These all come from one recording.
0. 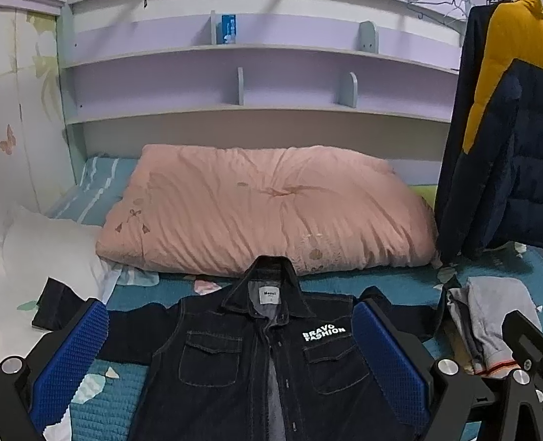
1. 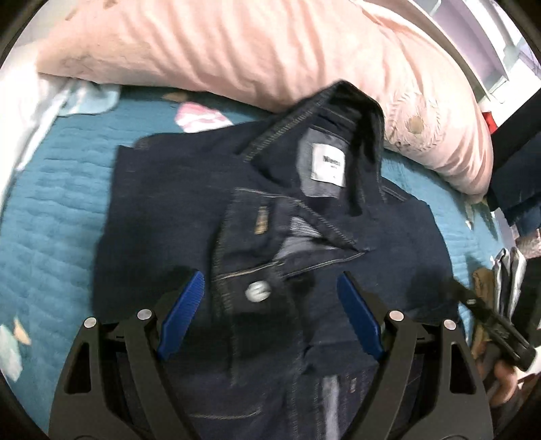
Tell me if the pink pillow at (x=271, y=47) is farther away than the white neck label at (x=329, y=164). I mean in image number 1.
no
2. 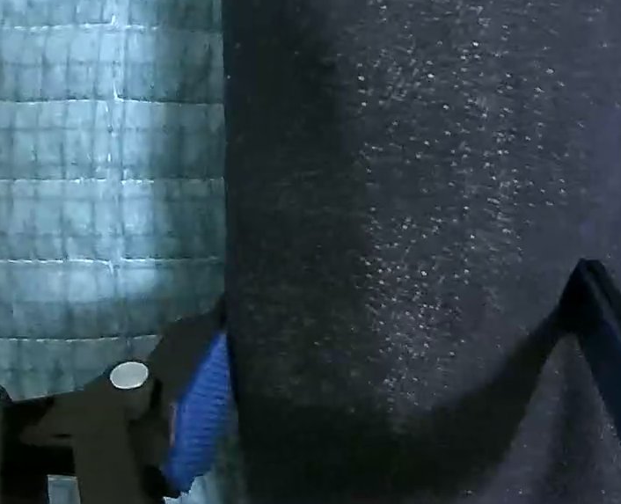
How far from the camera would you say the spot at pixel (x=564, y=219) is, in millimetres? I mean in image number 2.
103 millimeters
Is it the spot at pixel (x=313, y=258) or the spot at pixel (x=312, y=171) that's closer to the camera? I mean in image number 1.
the spot at pixel (x=313, y=258)
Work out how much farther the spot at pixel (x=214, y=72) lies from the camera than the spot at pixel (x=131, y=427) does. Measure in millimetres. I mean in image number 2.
54 millimeters
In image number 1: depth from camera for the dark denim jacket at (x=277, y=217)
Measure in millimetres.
149 millimeters
